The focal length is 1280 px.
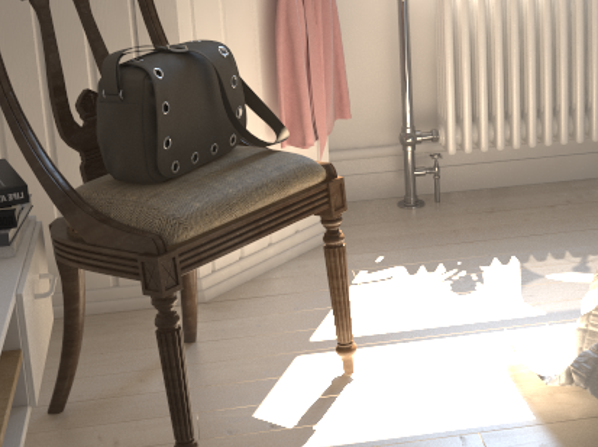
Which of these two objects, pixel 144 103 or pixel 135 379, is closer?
pixel 144 103

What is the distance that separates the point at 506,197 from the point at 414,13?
1.97 ft

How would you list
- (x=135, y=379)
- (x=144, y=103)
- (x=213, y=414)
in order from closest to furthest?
(x=144, y=103) < (x=213, y=414) < (x=135, y=379)

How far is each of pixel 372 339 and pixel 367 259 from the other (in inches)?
19.4

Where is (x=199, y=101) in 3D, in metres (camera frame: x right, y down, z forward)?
(-0.18, -0.23, 2.41)

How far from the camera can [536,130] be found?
11.8ft

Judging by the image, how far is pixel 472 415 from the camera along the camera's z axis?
8.08 ft

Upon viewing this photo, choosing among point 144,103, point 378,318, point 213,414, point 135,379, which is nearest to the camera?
point 144,103

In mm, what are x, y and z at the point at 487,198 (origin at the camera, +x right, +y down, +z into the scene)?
(549, -71, 3697)

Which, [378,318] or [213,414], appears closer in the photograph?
[213,414]

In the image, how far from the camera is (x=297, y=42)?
10.2 ft

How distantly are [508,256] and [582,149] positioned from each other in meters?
0.70

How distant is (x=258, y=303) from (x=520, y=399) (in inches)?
31.2

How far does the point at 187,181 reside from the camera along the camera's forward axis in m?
2.38

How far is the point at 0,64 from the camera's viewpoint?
2406 mm

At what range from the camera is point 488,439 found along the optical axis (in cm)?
238

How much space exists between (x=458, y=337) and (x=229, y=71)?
0.79m

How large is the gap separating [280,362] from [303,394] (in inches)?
6.4

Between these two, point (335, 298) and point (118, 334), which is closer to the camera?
point (335, 298)

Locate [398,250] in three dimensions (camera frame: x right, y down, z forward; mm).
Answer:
(262, 71, 3341)

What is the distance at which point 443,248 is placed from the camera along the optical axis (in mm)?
3337

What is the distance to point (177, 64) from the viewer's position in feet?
7.77

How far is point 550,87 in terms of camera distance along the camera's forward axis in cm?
355
